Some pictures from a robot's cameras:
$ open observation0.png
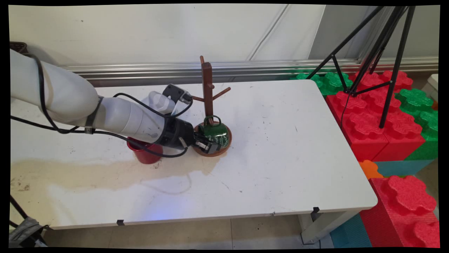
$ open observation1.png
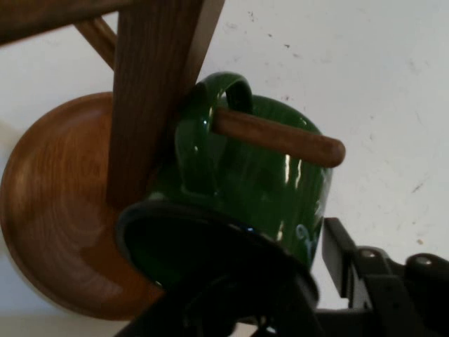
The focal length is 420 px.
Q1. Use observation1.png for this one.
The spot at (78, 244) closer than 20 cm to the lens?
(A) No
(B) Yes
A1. A

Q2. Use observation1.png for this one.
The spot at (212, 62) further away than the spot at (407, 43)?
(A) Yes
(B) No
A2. B

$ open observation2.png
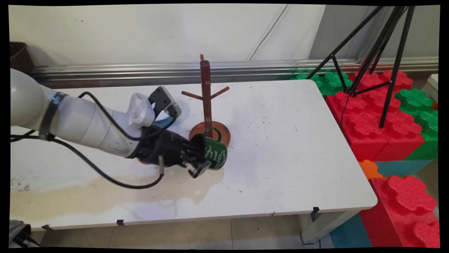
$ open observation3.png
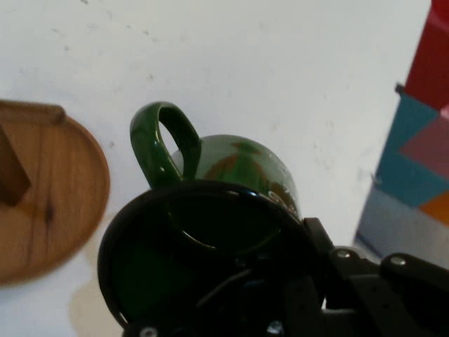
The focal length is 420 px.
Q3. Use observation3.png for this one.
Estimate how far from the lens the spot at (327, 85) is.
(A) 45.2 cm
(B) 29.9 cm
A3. A

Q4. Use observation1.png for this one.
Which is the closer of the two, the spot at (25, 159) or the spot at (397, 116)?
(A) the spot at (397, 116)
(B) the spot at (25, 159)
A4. B

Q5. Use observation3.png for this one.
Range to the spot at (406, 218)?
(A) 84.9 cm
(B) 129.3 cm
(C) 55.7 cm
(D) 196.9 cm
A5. B

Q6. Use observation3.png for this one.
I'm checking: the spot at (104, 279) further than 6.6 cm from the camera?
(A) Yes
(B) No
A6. A

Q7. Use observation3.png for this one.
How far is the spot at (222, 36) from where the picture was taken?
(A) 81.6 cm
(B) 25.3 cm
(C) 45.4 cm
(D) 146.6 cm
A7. C

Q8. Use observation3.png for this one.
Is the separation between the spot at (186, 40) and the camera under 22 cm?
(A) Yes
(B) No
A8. B

